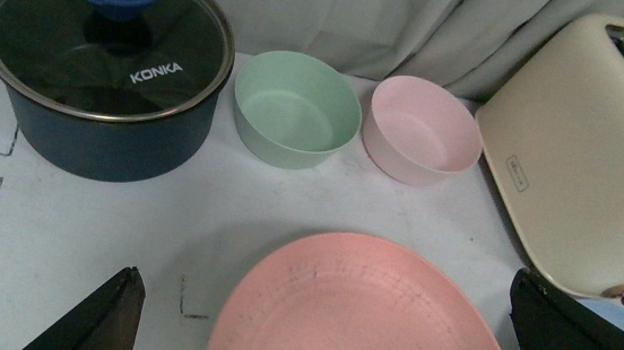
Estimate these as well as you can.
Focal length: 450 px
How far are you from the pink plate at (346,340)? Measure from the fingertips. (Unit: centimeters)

25.2 centimetres.

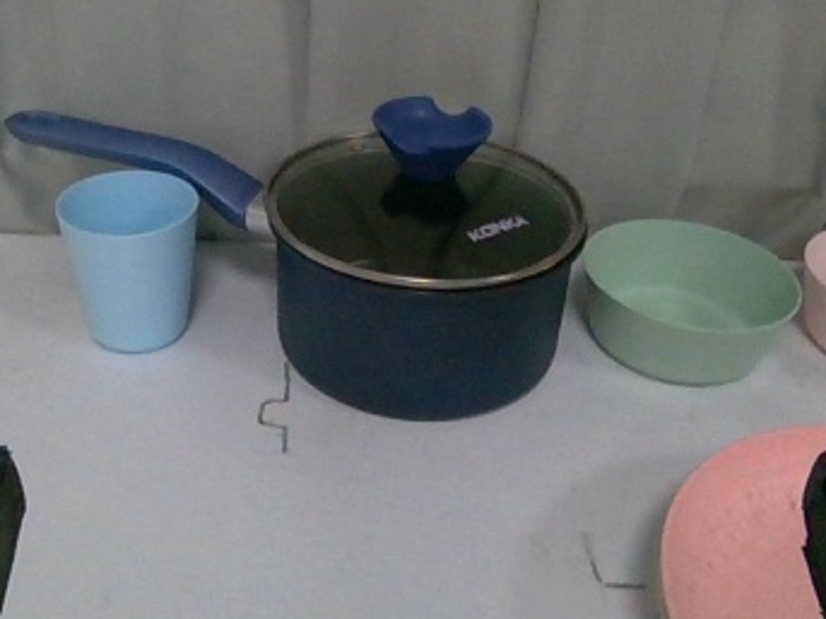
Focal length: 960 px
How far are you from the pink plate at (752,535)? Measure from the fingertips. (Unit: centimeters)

37.7 centimetres.

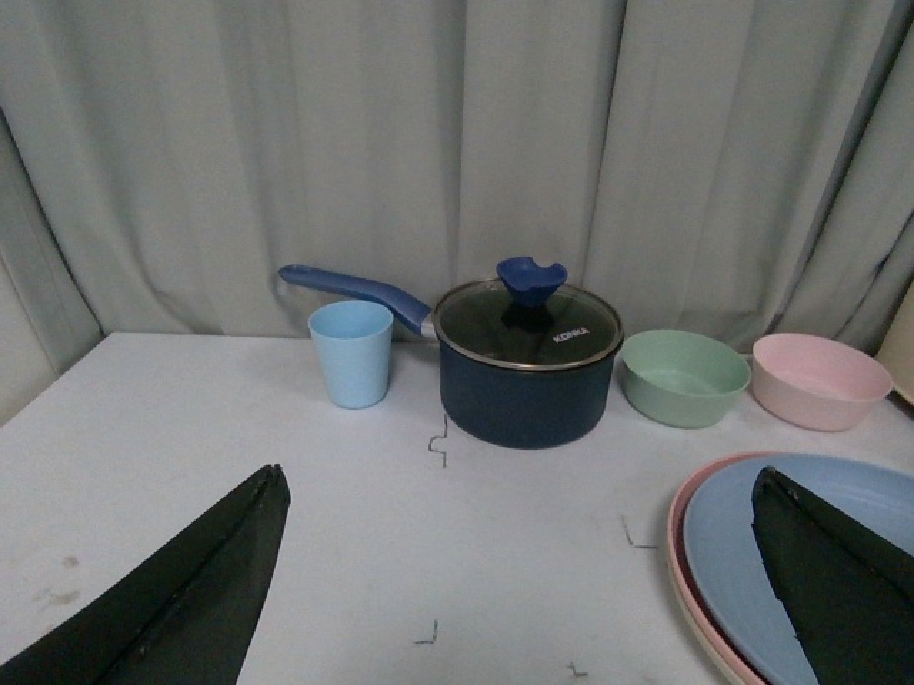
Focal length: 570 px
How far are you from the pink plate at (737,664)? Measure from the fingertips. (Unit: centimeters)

29.3 centimetres.

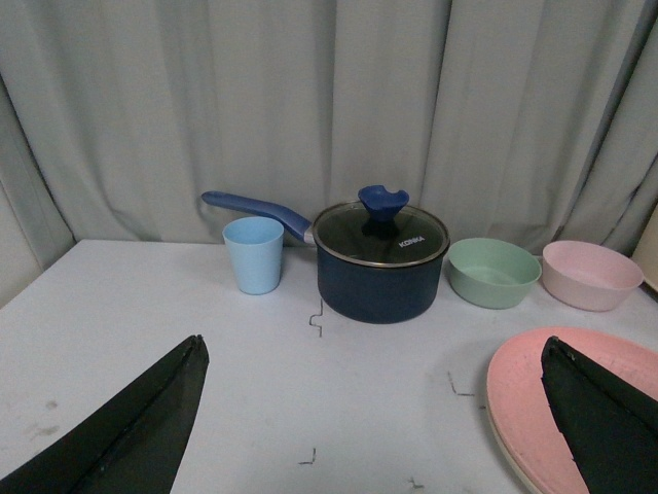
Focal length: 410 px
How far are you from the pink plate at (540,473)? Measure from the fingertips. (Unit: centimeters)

32.0 centimetres.

